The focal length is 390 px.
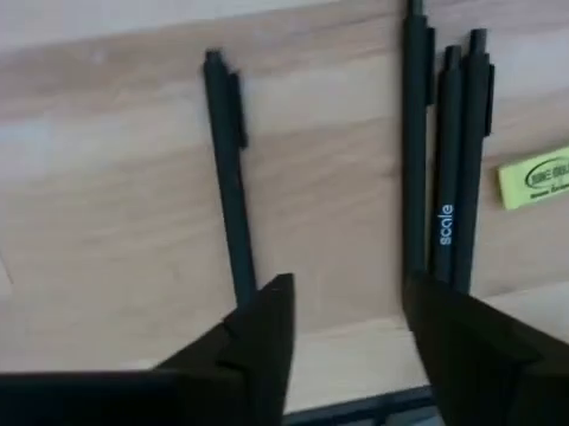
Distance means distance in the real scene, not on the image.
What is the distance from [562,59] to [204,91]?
5.96 inches

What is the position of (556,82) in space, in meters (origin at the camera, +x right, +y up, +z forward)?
(0.118, 0.057, 0.157)

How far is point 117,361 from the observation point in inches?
7.14

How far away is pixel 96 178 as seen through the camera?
16.2 centimetres

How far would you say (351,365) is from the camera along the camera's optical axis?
18.6 centimetres

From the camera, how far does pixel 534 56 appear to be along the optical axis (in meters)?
0.15

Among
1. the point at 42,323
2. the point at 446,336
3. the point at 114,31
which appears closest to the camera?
the point at 446,336

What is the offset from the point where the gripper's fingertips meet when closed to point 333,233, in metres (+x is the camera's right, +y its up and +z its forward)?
(0.004, 0.011, 0.062)

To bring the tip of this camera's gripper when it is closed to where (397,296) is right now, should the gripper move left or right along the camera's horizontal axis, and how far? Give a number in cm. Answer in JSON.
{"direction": "right", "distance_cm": 3.6}

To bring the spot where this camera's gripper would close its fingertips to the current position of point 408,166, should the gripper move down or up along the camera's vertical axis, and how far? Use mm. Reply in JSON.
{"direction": "up", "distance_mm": 40}

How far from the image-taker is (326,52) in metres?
0.15

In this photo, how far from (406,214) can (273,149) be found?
64mm

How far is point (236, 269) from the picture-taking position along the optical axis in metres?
0.17

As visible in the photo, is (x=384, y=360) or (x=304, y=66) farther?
(x=384, y=360)

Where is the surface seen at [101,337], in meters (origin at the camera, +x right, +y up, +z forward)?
(-0.082, -0.057, 0.178)

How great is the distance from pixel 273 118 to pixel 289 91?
1.3cm

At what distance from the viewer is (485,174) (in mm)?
166

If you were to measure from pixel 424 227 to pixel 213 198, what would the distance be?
93mm

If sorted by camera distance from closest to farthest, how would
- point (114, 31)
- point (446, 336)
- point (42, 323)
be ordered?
1. point (446, 336)
2. point (114, 31)
3. point (42, 323)

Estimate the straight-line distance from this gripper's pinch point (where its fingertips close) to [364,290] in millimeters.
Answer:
73

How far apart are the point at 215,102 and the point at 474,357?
0.406 ft

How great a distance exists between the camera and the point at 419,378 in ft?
0.62

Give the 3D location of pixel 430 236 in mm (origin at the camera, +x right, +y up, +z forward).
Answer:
(67, -11, 171)

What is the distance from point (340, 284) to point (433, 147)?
74 millimetres

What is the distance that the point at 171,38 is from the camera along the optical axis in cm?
15.0

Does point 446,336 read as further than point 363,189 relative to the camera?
No
